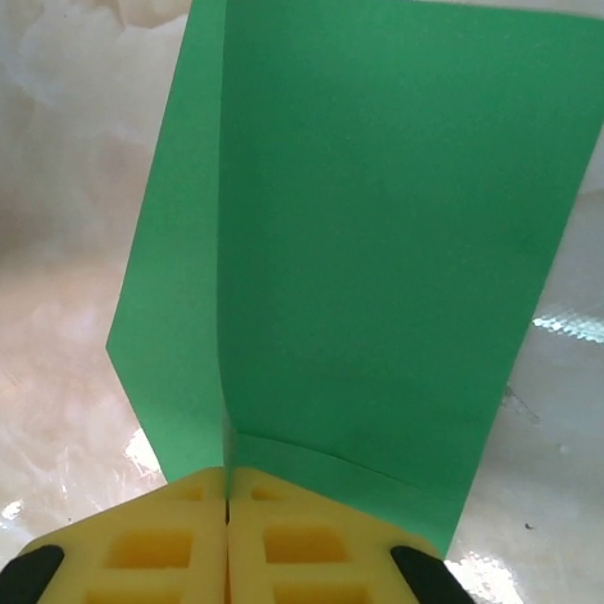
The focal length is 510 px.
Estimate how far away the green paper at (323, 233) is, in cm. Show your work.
Actual span ≈ 9.5 cm
Endpoints: (147, 189), (540, 289)
Span in pixels = √((540 − 147)² + (289 − 189)²) = 406 px
Distance from the camera = focal length × actual span ÷ span in pixels = 510 × 9.5 ÷ 406 = 11.9 cm
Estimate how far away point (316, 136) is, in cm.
11.7
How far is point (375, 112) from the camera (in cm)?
11.3
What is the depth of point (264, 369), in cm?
12.6
